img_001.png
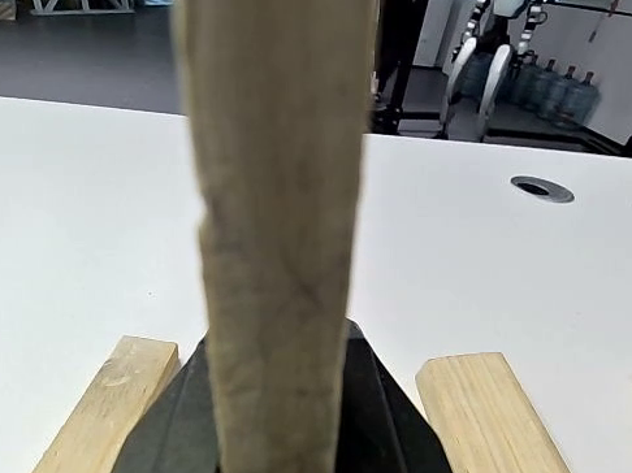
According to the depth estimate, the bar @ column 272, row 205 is 1.6 in from the camera.
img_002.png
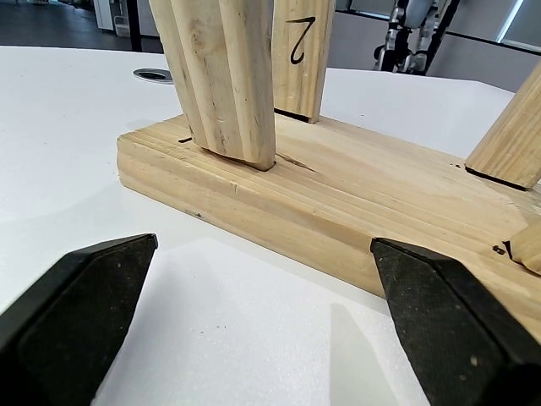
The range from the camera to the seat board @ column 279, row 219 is 4.9 in.
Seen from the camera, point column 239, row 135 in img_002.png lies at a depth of 5.1 in.
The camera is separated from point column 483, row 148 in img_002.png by 7.4 in.
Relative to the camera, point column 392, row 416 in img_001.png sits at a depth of 2.3 in.
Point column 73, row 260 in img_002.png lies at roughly 2.6 in from the camera.
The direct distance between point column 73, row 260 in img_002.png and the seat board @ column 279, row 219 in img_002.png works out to 3.2 in.
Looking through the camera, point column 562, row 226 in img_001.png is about 13.7 in away.
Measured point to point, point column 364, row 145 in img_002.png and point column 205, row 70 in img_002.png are 5.4 in apart.
